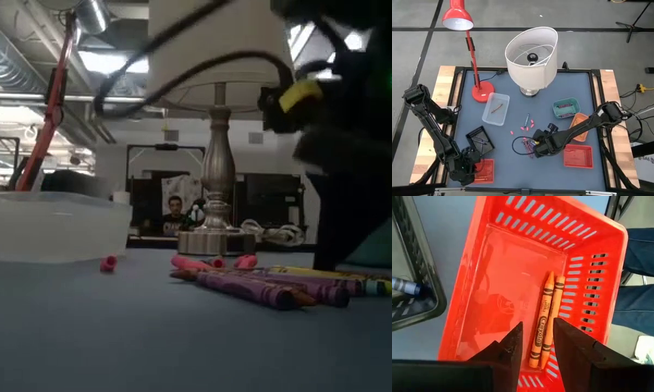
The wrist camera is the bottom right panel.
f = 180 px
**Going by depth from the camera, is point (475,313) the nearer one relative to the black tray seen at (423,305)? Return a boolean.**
False

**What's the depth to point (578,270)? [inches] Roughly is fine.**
The camera sees point (578,270) at a depth of 7 in.

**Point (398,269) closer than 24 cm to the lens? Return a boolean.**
True

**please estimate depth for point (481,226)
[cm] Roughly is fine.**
Relative to the camera, point (481,226) sits at a depth of 11 cm.

